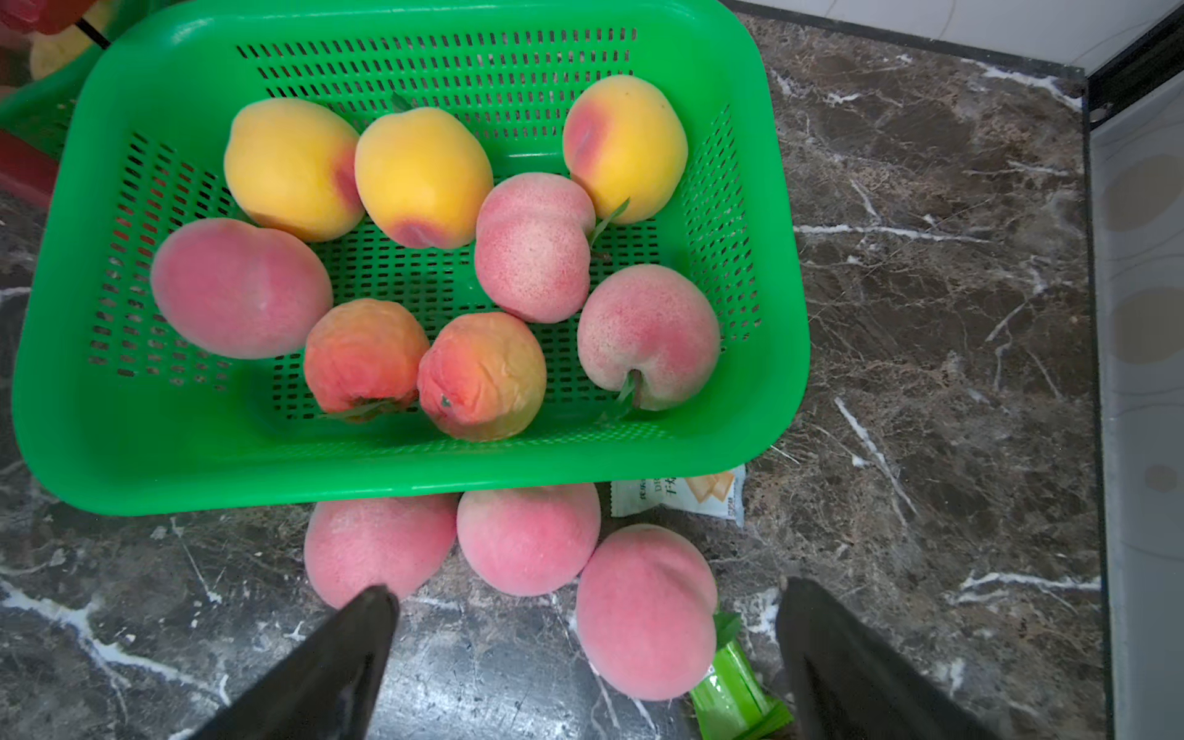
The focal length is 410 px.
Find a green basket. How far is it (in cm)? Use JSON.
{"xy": [154, 425], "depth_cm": 22.2}
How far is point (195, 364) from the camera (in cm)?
25.5
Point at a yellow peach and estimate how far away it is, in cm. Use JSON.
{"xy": [622, 129], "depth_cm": 24.2}
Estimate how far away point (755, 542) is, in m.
0.272
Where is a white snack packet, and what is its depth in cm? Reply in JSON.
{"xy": [705, 494], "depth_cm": 26.4}
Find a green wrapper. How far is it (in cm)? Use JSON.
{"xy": [737, 713], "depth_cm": 23.7}
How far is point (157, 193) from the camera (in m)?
0.243
